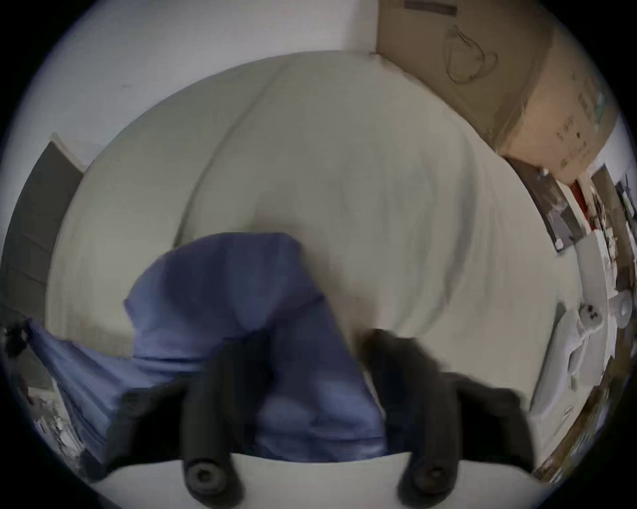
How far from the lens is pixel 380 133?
0.151 meters

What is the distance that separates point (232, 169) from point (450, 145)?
22.4 cm

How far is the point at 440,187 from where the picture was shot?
12.8cm

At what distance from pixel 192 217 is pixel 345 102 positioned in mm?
209

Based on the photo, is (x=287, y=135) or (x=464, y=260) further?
(x=287, y=135)

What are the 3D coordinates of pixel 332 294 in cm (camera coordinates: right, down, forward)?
(0.8, 2.2, 10.4)

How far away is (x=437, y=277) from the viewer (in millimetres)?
105

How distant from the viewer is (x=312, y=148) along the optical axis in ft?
0.475

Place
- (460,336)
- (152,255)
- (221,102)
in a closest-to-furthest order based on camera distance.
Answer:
(460,336)
(152,255)
(221,102)

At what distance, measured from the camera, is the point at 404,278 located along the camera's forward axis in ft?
0.346

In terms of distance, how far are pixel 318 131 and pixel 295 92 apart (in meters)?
0.115

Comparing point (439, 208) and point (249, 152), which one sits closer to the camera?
point (439, 208)

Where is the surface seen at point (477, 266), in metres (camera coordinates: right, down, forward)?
(0.116, 0.008, 0.105)

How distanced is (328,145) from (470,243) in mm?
140

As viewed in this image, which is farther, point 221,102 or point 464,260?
point 221,102

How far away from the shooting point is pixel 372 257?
0.363 ft

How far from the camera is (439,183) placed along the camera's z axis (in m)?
0.130

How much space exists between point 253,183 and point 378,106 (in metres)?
0.177

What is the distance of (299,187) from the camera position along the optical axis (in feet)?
0.427

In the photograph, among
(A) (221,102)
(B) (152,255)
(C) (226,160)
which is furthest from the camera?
(A) (221,102)

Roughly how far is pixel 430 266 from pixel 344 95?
22.8cm

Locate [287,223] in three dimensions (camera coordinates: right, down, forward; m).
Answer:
(-0.020, -0.021, 0.121)

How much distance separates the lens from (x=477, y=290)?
100 mm
